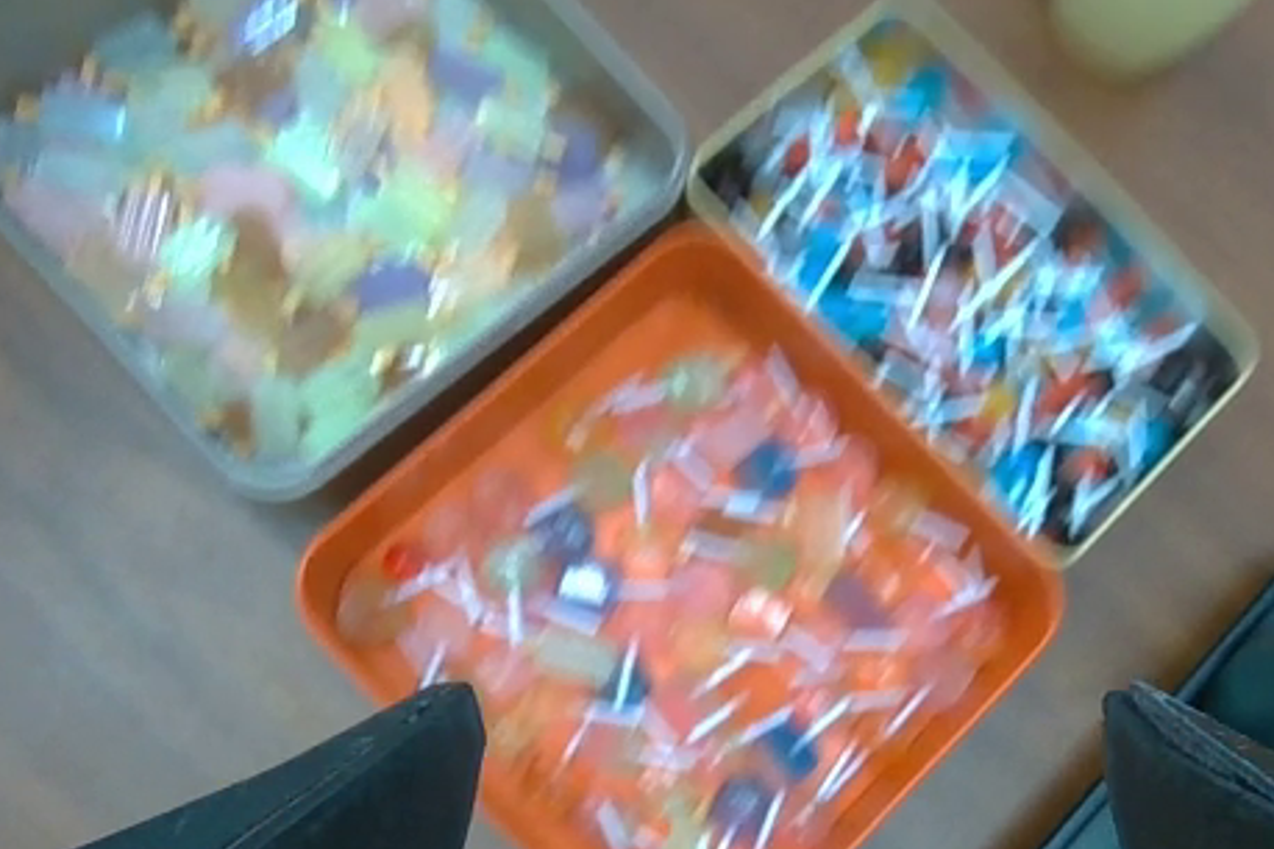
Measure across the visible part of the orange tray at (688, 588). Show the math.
Real size: about 19.2 cm
Opposite edges: (479, 398), (888, 808)
Size in the image = sqrt((888 - 479)^2 + (808 - 398)^2) = 579 px
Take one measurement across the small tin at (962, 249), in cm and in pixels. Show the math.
Real size: about 20.1 cm
Opposite edges: (785, 76), (1175, 458)
Size in the image = sqrt((1175 - 785)^2 + (458 - 76)^2) = 546 px
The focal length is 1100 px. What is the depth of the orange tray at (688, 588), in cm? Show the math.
Depth = focal length * real size / size in the image = 1100 * 19.2 / 579 = 36.5 cm
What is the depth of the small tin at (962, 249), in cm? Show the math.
Depth = focal length * real size / size in the image = 1100 * 20.1 / 546 = 40.5 cm
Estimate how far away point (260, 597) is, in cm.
37.6
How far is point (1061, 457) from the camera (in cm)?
41.2
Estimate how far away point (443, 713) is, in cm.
13.4
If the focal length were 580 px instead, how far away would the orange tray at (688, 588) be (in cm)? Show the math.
Depth = focal length * real size / size in the image = 580 * 19.2 / 579 = 19.2 cm
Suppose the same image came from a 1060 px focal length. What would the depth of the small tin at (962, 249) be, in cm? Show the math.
Depth = focal length * real size / size in the image = 1060 * 20.1 / 546 = 39.0 cm
